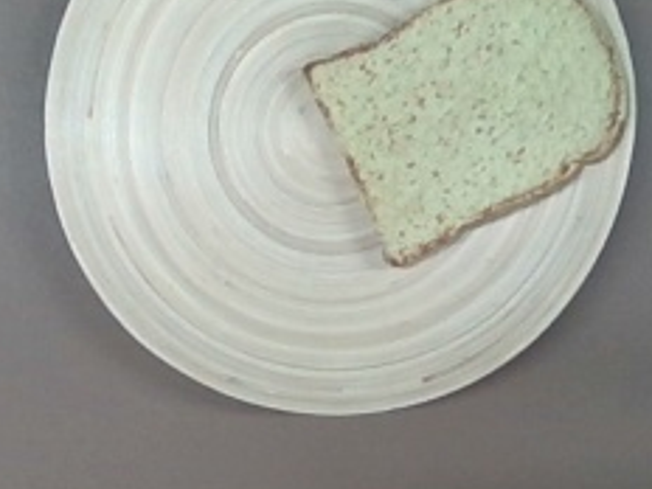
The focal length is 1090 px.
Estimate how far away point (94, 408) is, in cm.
63.3
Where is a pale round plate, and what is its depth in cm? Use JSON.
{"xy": [209, 209], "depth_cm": 59.9}
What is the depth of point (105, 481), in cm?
63.9
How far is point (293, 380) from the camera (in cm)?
59.9
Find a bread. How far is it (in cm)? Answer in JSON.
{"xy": [470, 111], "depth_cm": 55.7}
